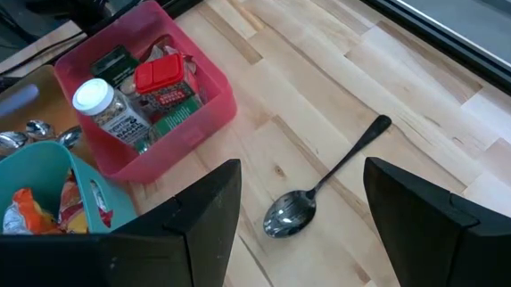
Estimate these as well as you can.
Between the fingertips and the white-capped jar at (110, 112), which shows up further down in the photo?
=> the fingertips
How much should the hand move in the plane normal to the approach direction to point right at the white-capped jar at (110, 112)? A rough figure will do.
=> left 22 centimeters and down 5 centimeters
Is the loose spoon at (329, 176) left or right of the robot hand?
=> right
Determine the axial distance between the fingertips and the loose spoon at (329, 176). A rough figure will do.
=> roughly 21 centimeters
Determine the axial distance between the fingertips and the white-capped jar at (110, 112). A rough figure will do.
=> roughly 24 centimeters
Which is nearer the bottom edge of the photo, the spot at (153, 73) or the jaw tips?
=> the jaw tips
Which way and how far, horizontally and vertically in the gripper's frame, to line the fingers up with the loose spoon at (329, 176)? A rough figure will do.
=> right 5 centimeters and down 13 centimeters
